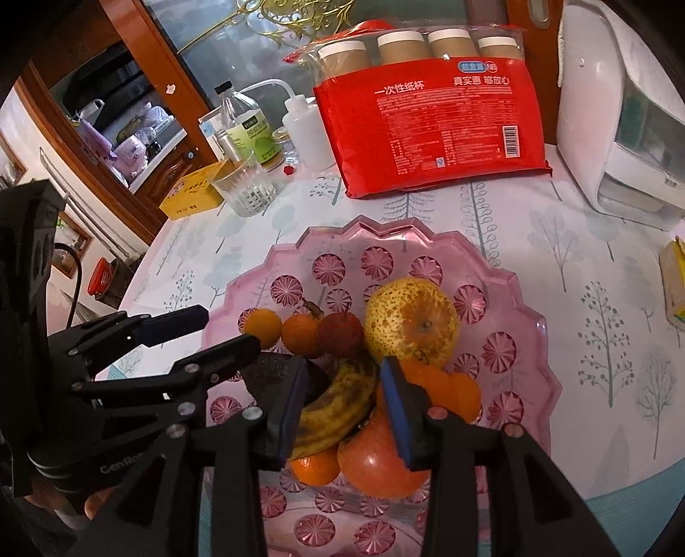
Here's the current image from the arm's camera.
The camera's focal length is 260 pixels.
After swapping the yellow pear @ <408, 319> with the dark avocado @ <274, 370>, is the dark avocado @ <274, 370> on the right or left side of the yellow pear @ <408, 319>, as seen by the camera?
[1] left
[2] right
2
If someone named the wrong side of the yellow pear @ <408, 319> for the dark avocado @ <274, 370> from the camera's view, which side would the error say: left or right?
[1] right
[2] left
1
